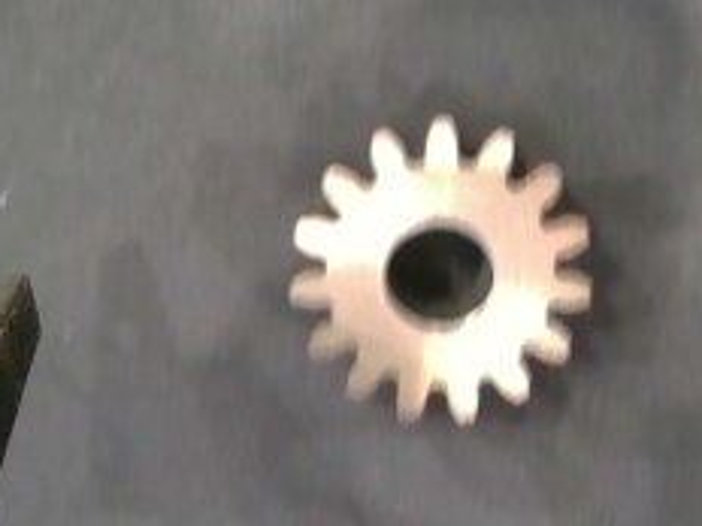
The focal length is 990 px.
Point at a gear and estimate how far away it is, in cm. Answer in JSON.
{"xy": [437, 285], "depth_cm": 15.3}
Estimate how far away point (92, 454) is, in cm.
17.5
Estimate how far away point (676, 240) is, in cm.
15.7
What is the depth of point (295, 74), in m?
0.154
